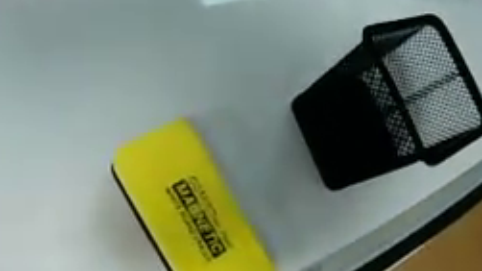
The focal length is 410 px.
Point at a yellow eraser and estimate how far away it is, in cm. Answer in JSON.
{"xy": [168, 173], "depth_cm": 22.0}
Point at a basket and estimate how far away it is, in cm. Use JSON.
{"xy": [398, 104], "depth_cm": 18.0}
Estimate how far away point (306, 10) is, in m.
0.301
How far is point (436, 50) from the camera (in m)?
0.210
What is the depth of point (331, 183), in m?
0.264
